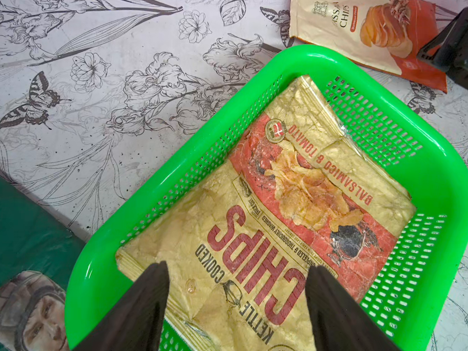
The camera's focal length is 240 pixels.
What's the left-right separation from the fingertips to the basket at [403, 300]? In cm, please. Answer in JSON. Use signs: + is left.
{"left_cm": -16.0}
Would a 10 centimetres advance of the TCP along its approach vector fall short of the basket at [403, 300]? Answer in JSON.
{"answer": false}
